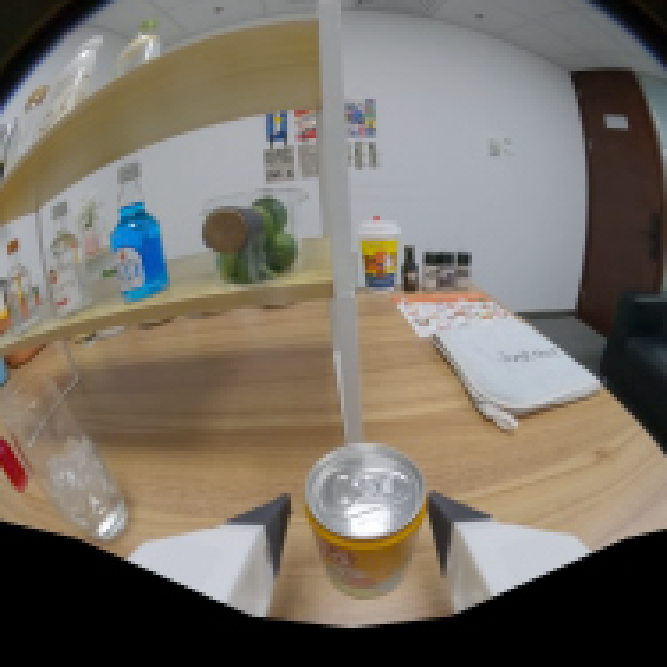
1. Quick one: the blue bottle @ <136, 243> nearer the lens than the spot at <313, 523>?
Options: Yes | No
No
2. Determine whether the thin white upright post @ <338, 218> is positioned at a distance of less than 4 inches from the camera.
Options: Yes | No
No
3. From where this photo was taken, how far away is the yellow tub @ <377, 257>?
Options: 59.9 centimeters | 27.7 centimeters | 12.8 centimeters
59.9 centimeters
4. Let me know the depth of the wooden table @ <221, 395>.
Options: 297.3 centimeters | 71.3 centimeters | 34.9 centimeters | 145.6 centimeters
34.9 centimeters
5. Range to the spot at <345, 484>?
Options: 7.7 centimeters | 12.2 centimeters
12.2 centimeters
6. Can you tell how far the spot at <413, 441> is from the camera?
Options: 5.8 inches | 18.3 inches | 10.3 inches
10.3 inches
